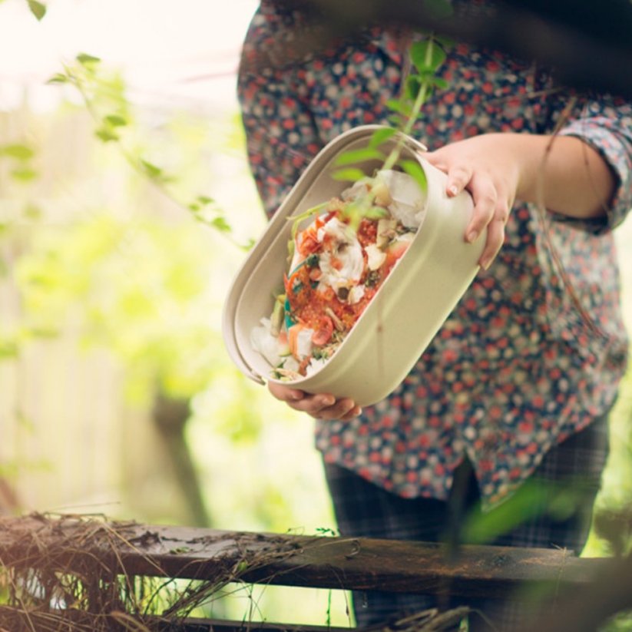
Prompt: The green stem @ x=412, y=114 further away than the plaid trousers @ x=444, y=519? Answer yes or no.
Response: No.

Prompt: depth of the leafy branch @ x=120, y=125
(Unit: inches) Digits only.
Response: 66.7

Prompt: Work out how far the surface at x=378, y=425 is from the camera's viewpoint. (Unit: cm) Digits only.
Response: 175.5

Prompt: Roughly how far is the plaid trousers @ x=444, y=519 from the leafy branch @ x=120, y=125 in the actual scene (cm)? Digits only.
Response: 68.9

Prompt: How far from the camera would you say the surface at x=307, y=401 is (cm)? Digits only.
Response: 133.3

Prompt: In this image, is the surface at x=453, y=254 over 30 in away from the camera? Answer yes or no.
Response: Yes.

